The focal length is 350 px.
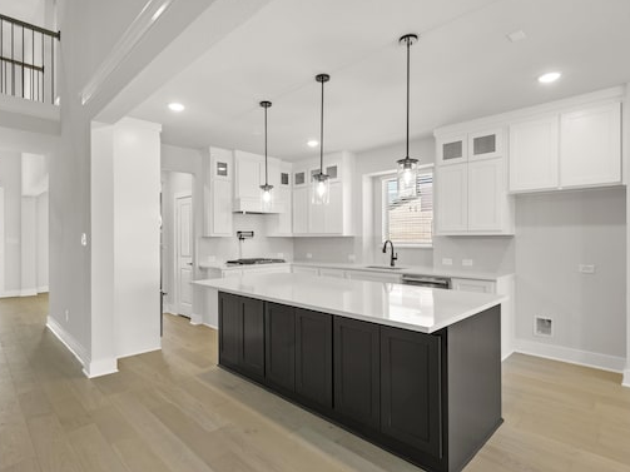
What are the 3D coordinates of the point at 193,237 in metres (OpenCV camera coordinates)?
(-1.91, 0.02, 5.48)

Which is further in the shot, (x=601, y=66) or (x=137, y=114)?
(x=137, y=114)

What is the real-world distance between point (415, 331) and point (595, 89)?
10.4 ft

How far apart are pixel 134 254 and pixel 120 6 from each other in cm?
245

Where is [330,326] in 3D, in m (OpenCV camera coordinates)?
(0.10, 0.65, 2.55)

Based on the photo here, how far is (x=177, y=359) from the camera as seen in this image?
3.83m

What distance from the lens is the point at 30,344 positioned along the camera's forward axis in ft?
14.1

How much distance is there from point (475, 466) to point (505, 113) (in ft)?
11.6

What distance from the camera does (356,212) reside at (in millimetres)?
5831

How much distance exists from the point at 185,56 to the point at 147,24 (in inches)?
13.6

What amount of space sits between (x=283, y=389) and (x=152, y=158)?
3.03 meters

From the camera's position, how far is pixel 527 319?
4.21 meters

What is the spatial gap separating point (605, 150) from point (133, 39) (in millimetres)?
4175

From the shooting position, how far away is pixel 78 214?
12.3 ft

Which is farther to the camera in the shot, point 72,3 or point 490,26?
point 72,3

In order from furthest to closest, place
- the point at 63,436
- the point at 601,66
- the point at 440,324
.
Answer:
the point at 601,66, the point at 63,436, the point at 440,324

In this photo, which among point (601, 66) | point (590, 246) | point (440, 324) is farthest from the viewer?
point (590, 246)

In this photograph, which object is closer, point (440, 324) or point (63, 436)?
point (440, 324)

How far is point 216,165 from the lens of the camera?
5.35 meters

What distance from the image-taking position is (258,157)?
5.80m

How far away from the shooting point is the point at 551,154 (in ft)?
12.4

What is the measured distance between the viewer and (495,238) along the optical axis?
4.45 m

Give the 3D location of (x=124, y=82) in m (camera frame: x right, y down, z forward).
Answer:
(-1.39, -1.12, 2.55)
